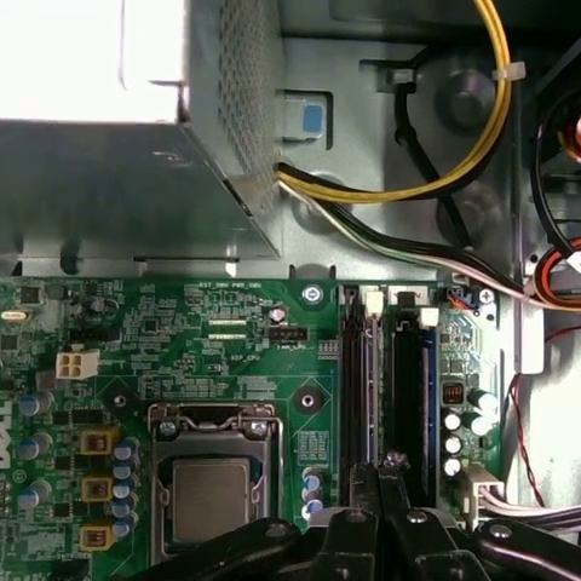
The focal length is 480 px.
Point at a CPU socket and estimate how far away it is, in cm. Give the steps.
Position in the image: (218, 454)
Edge pixels: (153, 483), (281, 480)
Size in the image = sqrt((281 - 153)^2 + (483 - 480)^2) = 128 px
Actual size: about 5.0 cm
Distance = focal length * actual size / size in the image = 480 * 5.0 / 128 = 18.8 cm
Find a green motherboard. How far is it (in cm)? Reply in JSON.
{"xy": [145, 416], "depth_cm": 19.2}
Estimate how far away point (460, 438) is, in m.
0.19
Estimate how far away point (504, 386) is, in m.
0.21
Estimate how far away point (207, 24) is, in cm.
6.7
